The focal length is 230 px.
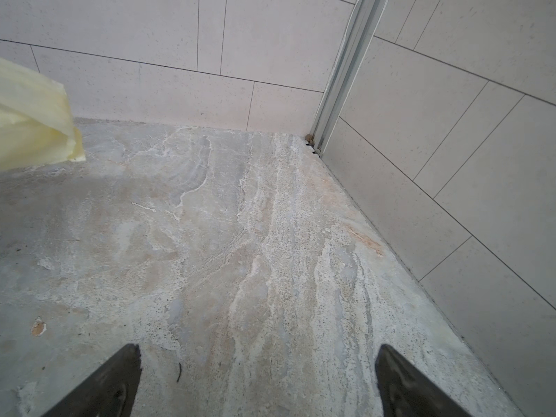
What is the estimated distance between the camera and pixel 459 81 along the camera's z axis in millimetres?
302

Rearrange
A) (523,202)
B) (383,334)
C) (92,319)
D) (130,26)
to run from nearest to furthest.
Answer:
(92,319) → (383,334) → (523,202) → (130,26)

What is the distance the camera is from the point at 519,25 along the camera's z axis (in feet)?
0.848

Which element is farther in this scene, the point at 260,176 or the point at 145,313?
the point at 260,176

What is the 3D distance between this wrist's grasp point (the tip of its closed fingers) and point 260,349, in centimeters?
9.1

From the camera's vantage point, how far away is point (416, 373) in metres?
0.077

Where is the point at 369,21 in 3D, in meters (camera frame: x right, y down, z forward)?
(0.143, -0.280, 0.406)

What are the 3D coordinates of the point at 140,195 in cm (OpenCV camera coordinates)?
(-15.4, -1.3, 24.7)

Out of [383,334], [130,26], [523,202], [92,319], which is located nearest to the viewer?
[92,319]

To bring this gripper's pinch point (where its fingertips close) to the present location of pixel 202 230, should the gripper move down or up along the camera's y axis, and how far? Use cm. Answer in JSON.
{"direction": "up", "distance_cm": 3.3}

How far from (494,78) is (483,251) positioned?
0.172m

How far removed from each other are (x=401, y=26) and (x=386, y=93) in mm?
80

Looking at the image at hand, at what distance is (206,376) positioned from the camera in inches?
5.78

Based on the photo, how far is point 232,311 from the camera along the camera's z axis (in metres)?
0.185

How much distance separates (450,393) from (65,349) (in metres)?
0.283

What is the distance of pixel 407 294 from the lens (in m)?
0.253

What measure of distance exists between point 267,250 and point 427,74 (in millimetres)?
303

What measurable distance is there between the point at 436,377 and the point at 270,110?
430 mm

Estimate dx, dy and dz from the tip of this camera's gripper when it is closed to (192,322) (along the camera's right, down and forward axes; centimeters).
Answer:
(-5.6, 2.6, 7.8)

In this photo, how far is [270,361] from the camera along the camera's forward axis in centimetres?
16.6

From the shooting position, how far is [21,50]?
27.3 cm

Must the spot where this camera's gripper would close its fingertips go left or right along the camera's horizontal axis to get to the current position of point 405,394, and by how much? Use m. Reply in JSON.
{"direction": "right", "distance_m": 0.049}

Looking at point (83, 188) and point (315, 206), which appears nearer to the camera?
point (83, 188)

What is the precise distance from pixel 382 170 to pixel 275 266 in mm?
260

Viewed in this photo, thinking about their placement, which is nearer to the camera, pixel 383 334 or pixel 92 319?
pixel 92 319

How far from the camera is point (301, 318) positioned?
19.8cm

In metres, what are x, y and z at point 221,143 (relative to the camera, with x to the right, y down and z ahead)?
(-0.095, -0.098, 0.380)
